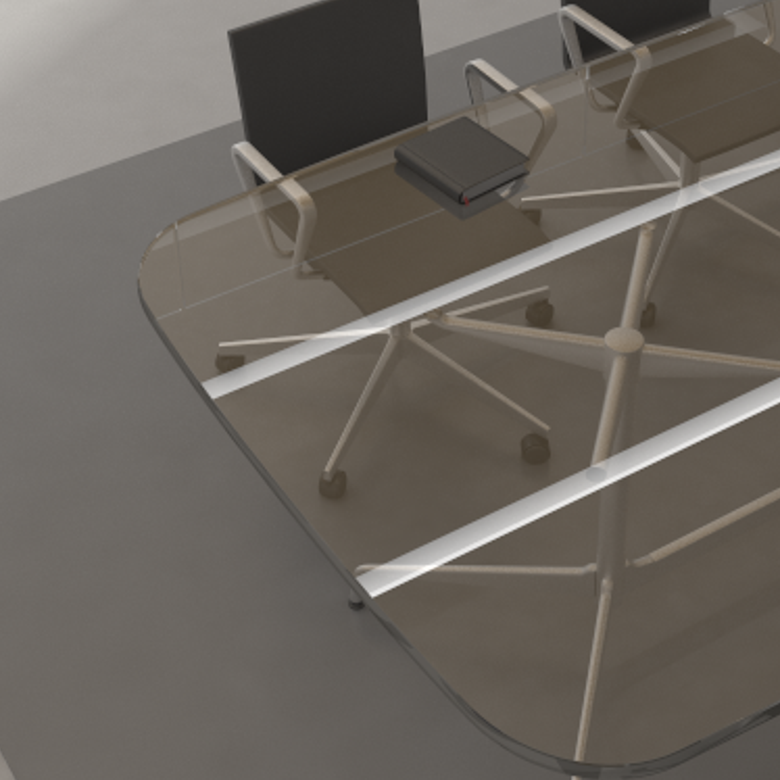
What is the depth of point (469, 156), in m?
3.252
